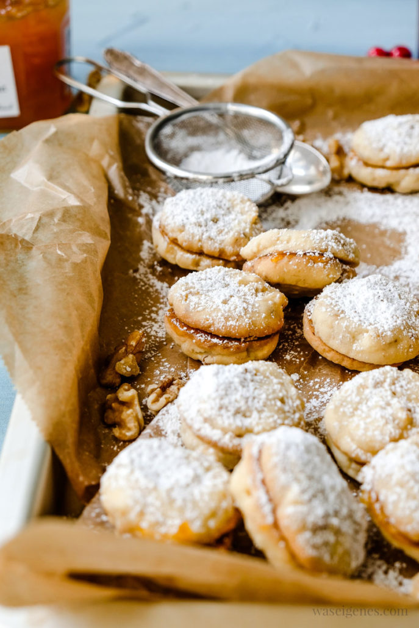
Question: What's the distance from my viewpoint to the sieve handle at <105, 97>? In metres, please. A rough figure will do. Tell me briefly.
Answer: I'd say 0.46 m.

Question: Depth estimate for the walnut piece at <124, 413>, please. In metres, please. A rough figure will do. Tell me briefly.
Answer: I'd estimate 0.33 m.

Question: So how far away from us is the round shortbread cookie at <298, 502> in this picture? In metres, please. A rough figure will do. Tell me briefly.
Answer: Estimated at 0.27 m.

